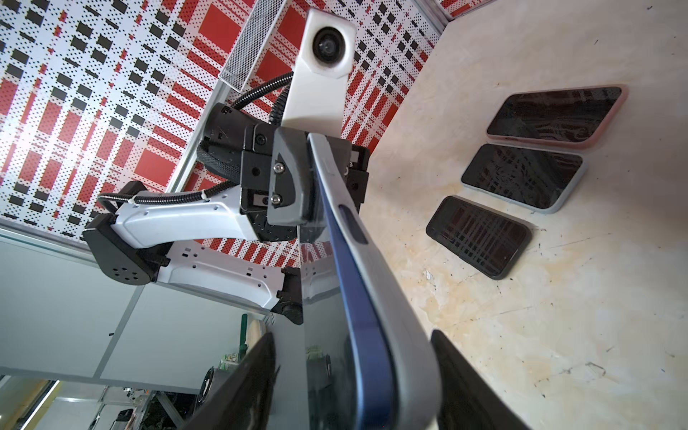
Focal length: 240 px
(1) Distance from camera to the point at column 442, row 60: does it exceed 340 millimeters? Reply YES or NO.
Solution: YES
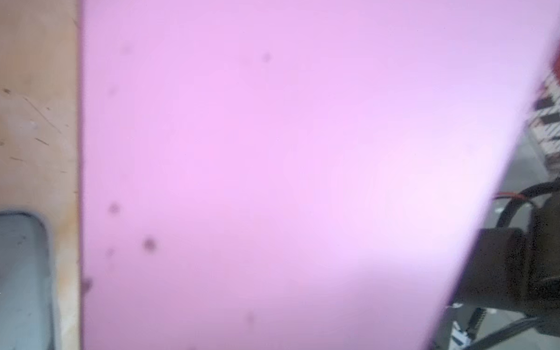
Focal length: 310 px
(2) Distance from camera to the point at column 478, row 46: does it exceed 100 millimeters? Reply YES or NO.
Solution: NO
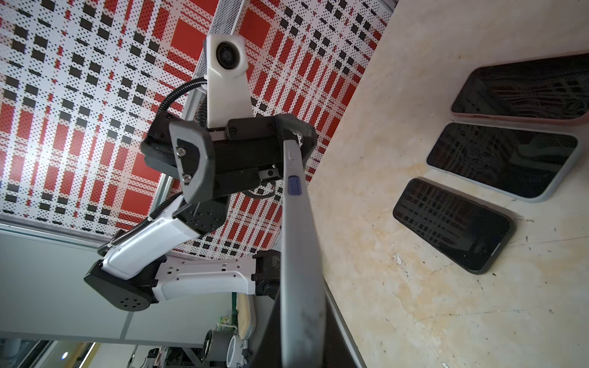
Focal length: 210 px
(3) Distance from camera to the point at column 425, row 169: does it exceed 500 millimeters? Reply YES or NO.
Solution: NO
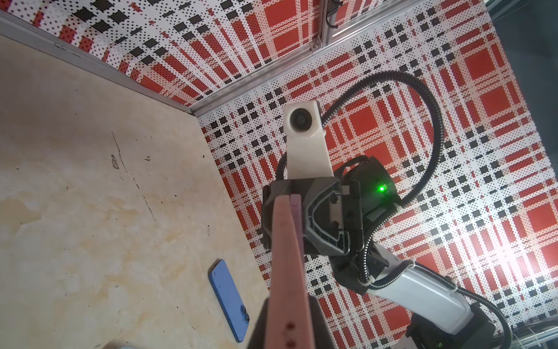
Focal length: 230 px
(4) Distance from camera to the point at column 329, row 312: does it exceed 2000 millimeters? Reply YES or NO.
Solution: NO
